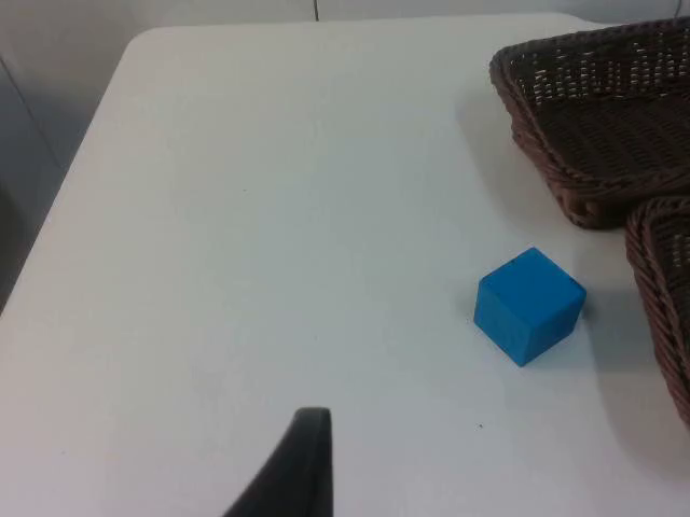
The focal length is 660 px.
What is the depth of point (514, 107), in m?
0.516
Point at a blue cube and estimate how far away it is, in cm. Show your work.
Pixel: (528, 307)
Opposite edges: (491, 340), (562, 270)
Apparent span = √((562 - 491)² + (340 - 270)²) = 100 px
Physical span ≈ 6.7 cm
Depth = focal length × physical span / apparent span = 660 × 6.7 / 100 = 44.2 cm
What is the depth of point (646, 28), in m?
0.575
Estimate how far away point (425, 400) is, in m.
0.437
